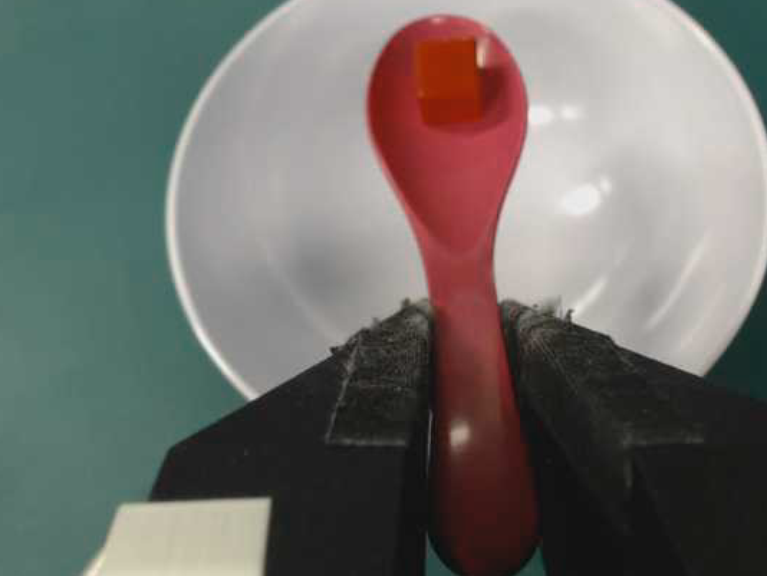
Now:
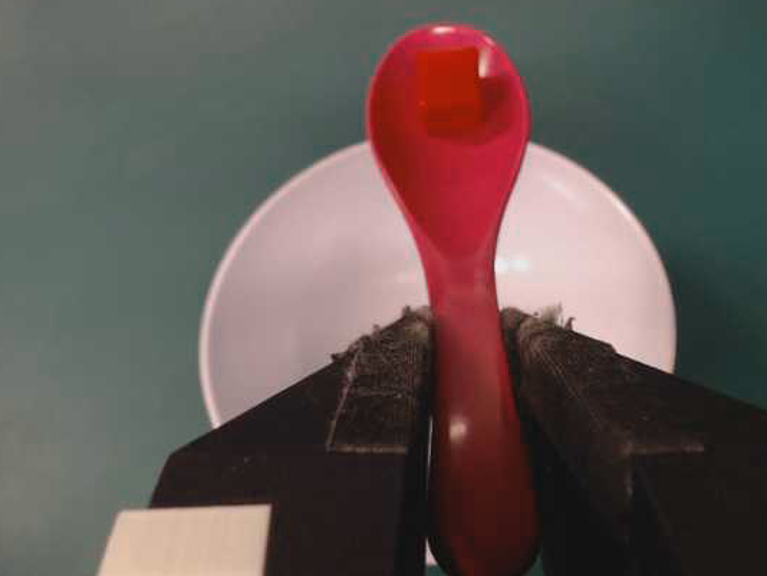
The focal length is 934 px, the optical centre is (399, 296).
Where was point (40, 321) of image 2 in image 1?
out of view
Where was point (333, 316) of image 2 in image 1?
[334, 184]
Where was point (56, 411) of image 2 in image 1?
[0, 298]
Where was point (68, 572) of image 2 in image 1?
[12, 486]
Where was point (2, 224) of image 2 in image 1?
out of view
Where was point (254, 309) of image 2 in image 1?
[236, 167]
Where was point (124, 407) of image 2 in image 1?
[81, 293]
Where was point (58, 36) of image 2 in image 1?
out of view
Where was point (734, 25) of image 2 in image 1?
out of view
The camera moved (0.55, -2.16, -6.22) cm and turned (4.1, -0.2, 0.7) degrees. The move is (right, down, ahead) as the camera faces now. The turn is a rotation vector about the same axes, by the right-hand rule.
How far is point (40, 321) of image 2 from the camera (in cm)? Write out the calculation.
Match in image 1: out of view, so can't triangulate
Depth by eye ≈ 39.1 cm
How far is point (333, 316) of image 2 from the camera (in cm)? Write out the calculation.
Match in image 1: (334, 184)
Lens distortion: small
Without the rotation = (334, 184) rotated by (-4.1, 0.2, -0.7) degrees = (337, 252)
Parallax in y = 252 - 316 = -64 px
Pixels from centre = 252 - 296 = -44 px
Depth = (focal length * move down - pixels from centre * move ahead) / parallax = (934 * (-2.16) - (-44) * (-6.22)) / (-64) = (-2017.44 - 273.68) / (-64) = -2291.12 / (-64) = 35.8 cm
